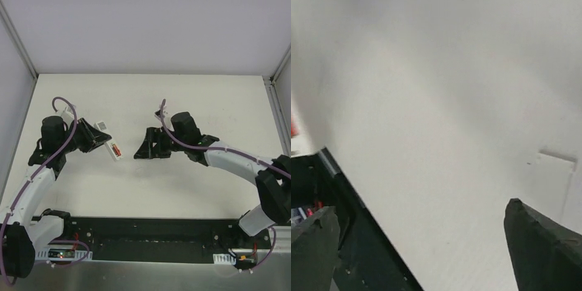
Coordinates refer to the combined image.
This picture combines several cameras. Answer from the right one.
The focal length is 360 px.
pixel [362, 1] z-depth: 38.0 cm
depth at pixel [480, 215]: 28.4 cm
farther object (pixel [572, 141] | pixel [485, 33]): pixel [485, 33]
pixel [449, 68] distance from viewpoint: 29.7 cm
